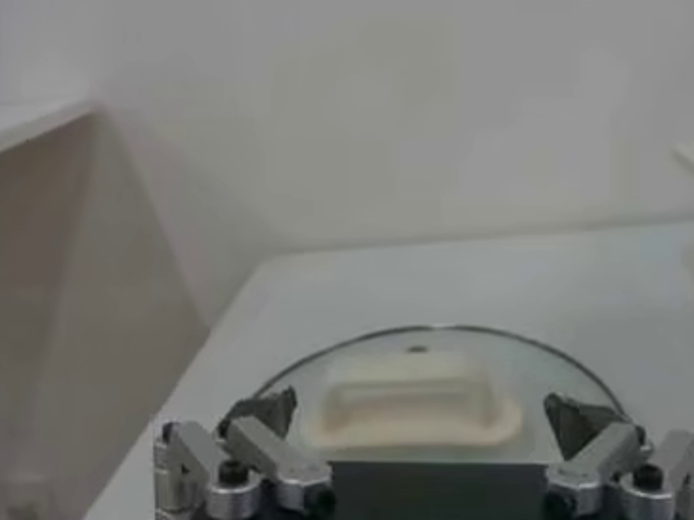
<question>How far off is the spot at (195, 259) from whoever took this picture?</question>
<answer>About 791 millimeters from the camera.</answer>
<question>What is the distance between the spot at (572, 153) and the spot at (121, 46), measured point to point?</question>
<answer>494 millimeters</answer>
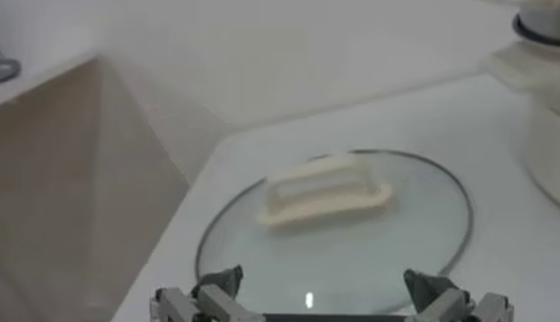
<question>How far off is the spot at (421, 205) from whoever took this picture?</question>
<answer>About 400 millimeters from the camera.</answer>
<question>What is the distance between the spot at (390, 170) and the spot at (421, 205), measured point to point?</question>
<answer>81 millimeters</answer>
